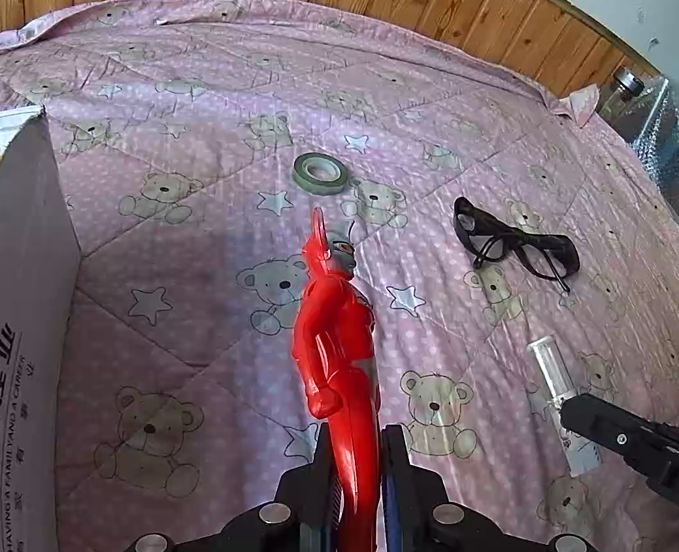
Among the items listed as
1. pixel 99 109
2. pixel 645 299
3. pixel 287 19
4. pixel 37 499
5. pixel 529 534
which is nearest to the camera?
pixel 37 499

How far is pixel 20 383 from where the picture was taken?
13.6 cm

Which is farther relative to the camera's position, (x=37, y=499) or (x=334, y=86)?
(x=334, y=86)

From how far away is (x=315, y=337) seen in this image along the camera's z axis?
9.7 cm

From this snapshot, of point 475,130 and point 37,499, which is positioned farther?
point 475,130

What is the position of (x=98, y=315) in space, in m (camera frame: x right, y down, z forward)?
(-0.153, 0.020, 0.221)

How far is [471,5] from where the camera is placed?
547 millimetres

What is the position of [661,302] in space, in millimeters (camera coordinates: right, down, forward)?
(431, 19, 413)

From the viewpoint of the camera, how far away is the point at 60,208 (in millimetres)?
193

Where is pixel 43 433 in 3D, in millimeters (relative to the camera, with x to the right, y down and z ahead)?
(-154, 74, 153)

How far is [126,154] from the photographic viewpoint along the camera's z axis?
310mm

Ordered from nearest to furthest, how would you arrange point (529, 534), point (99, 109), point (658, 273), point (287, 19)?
point (529, 534) < point (99, 109) < point (658, 273) < point (287, 19)

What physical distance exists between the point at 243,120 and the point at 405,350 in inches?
10.71

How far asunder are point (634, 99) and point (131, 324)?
3.202 feet

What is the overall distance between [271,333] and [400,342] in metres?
0.087

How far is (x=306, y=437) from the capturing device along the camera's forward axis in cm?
21.1

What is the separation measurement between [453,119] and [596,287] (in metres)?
0.279

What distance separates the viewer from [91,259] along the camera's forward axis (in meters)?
0.243

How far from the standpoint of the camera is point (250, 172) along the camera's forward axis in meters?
0.329

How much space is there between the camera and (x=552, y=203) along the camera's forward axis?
0.445m

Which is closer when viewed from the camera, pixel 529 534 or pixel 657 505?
pixel 529 534

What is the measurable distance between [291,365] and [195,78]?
356 mm

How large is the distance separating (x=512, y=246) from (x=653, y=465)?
27.1 cm
